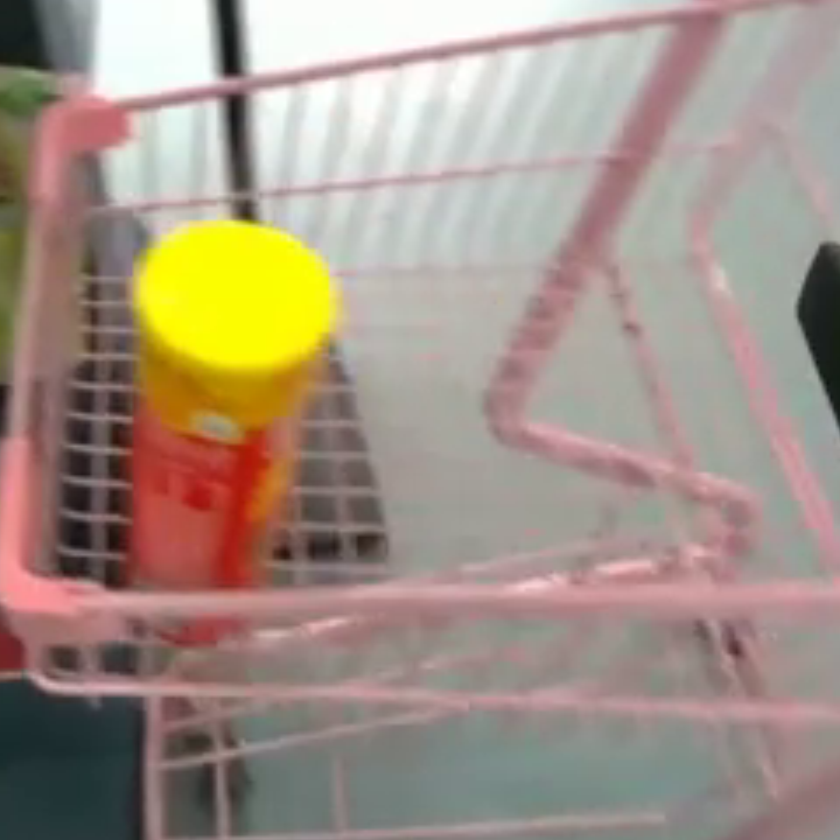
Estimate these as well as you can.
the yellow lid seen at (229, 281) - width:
6.9 cm.
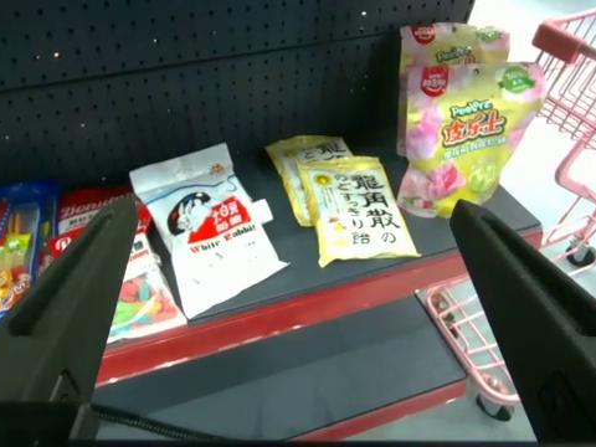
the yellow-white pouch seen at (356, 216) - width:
12.0 cm.
